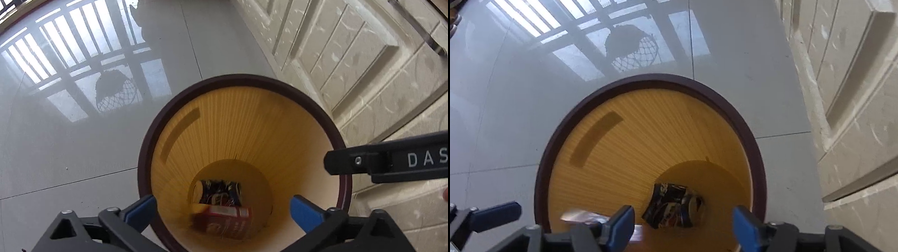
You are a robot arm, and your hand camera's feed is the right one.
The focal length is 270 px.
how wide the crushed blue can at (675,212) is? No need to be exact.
~8 centimeters

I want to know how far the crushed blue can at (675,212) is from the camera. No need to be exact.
~44 centimeters

